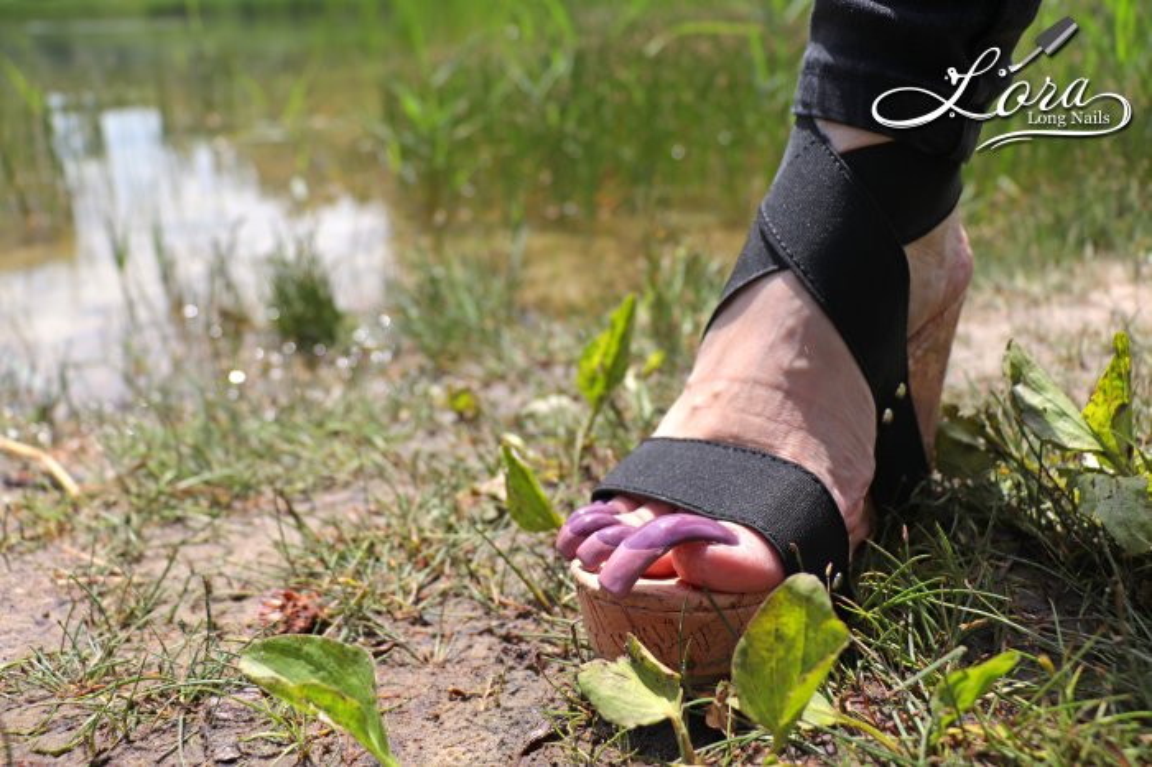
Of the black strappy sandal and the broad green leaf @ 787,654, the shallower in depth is the broad green leaf.
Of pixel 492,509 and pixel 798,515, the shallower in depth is pixel 798,515.
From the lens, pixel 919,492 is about 867 mm away.
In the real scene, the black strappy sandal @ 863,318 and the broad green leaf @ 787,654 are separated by 204 mm, point to point.
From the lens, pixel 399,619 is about 854 mm away.
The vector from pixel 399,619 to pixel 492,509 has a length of 118 mm.
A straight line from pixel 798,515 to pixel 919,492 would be 120 mm long.
